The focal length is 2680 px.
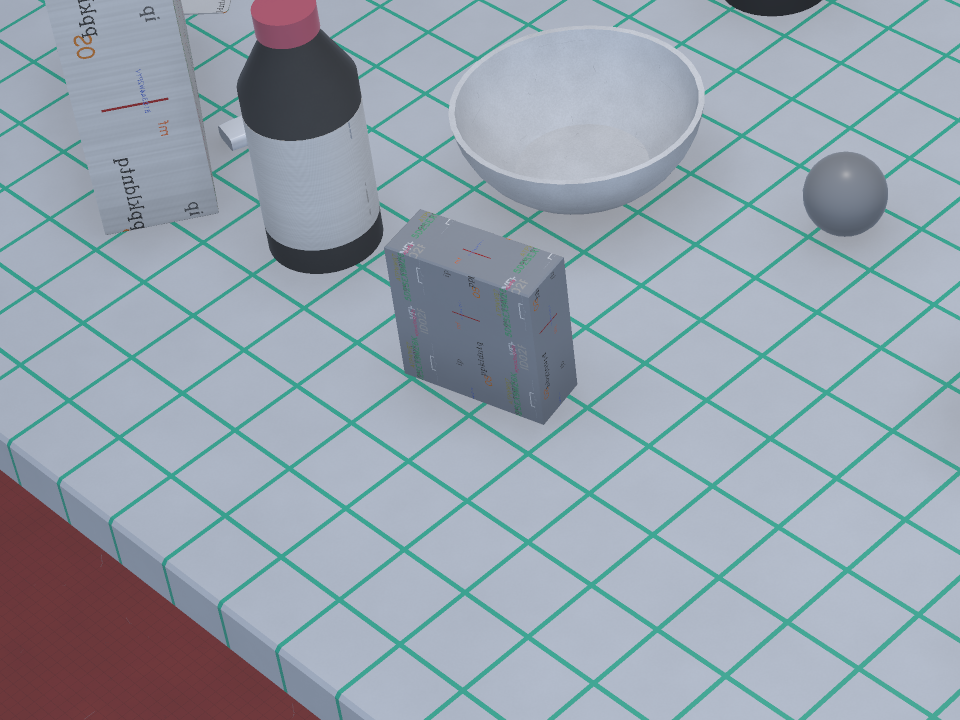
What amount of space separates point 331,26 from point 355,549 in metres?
0.384

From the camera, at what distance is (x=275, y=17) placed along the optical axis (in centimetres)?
120.6

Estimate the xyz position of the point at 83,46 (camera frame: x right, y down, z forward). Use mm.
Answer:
(-184, -146, 1245)

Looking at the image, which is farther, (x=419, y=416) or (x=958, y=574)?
(x=419, y=416)

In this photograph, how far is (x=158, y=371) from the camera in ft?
4.086

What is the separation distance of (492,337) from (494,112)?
19.2 centimetres

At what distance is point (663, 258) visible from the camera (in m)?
1.267

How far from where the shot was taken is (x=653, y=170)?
1.254 meters

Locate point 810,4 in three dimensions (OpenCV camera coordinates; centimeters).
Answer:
(17.3, -18.6, 139.8)

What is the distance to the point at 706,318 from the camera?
1234mm

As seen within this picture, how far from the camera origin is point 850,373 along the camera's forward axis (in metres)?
1.198

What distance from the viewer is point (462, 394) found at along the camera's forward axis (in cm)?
121.2

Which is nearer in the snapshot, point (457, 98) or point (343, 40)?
point (457, 98)

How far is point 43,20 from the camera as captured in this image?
146.3 cm

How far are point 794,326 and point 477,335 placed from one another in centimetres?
15.2

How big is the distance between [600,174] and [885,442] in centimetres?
22.7

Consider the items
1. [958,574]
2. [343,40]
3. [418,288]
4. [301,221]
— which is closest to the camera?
[958,574]
